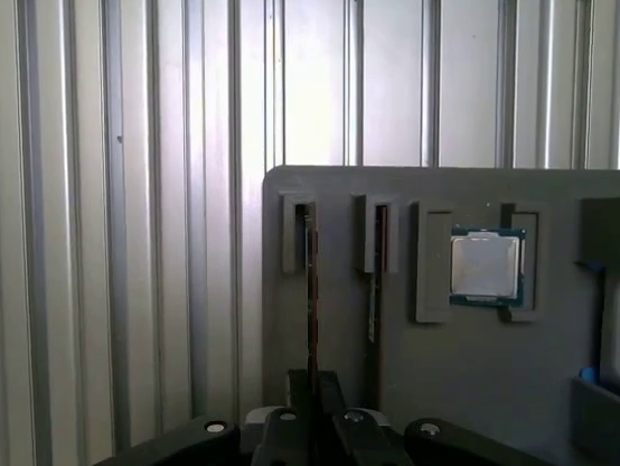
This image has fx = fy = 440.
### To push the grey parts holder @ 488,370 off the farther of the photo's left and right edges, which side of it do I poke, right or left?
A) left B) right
B

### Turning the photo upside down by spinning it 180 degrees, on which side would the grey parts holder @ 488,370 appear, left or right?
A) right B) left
B

